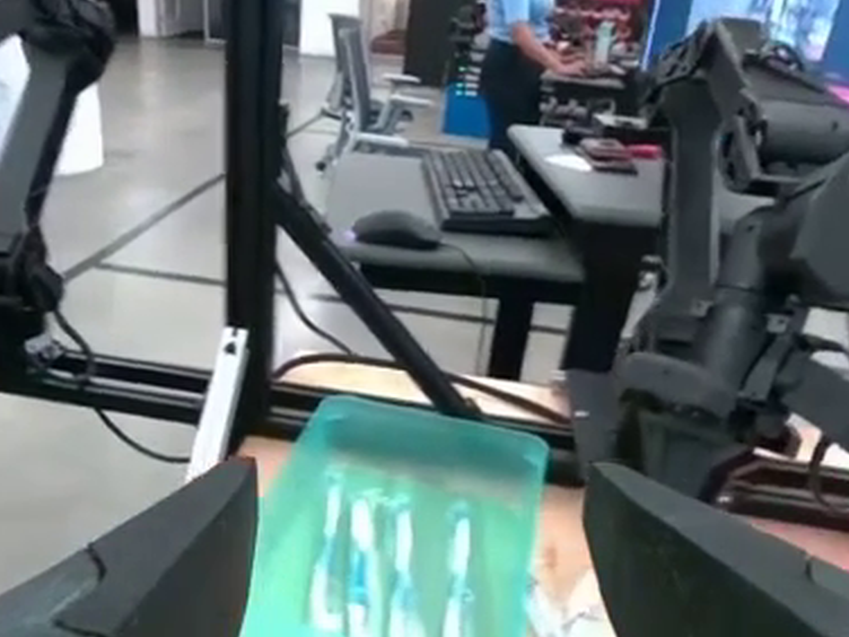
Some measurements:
Is the toothbrush at column 461, row 620 sitting left or right of the fingertips?
A: left B: right
-> B
depth from camera for the toothbrush at column 461, row 620
A: 28.7 inches B: 42.7 inches C: 19.3 inches D: 12.9 inches
-> C
Vertically, in the tool's frame, how far is it from the tool tip's line to the toothbrush at column 461, row 620?
A: up by 10.9 inches B: down by 10.9 inches
-> B
